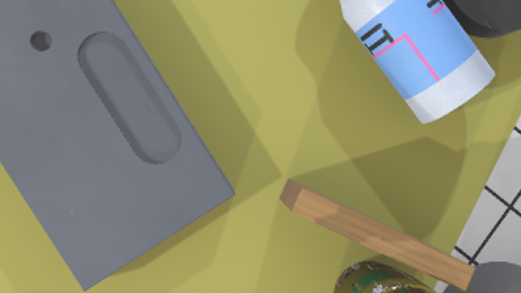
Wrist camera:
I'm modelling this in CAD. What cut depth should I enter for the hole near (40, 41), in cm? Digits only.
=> 0.5
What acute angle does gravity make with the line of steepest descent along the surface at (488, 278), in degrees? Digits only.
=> 2
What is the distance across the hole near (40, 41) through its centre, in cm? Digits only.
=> 1.0
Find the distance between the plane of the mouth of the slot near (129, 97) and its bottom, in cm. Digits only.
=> 0.3
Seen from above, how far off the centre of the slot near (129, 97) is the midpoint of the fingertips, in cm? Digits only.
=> 10.0
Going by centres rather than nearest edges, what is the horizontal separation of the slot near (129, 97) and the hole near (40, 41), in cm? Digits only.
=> 4.8
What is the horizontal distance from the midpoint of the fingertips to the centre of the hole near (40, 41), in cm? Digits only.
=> 14.7
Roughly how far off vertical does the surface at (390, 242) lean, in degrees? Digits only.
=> 90
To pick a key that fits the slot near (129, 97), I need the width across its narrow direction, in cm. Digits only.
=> 2.4
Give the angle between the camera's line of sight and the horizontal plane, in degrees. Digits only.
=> 87
